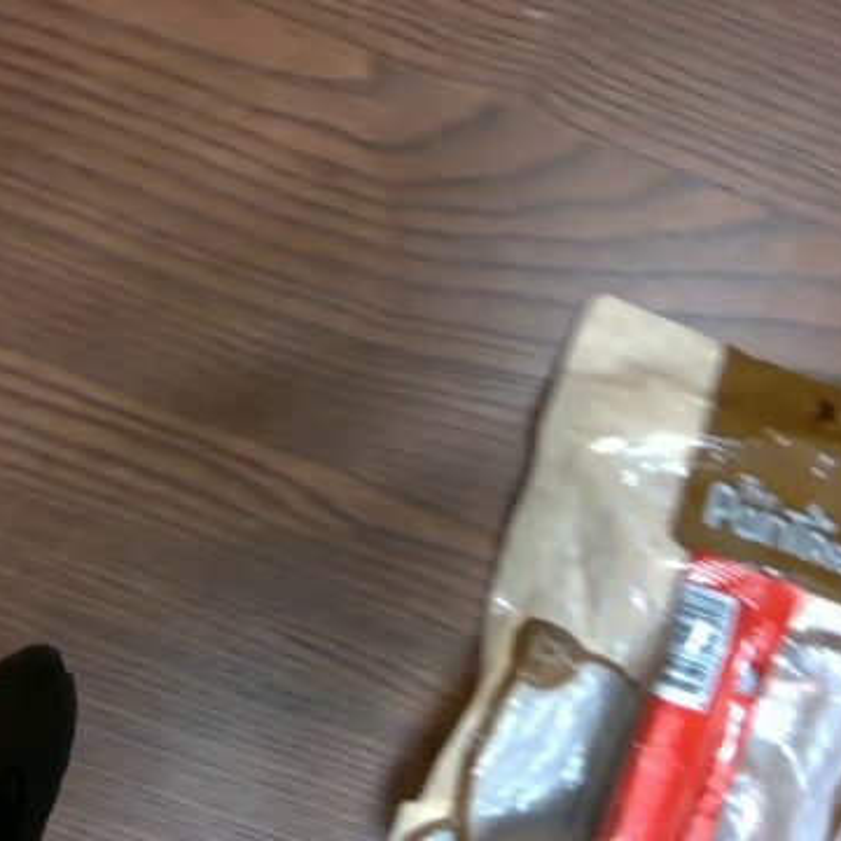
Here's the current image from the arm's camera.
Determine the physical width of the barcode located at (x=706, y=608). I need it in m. roughly 0.016 m
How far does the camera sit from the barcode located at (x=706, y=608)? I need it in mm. roughly 209 mm
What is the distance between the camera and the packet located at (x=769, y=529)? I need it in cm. roughly 21.5 cm
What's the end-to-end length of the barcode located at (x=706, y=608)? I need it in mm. roughly 32 mm
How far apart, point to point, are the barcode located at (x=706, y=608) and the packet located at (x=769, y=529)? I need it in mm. roughly 29 mm
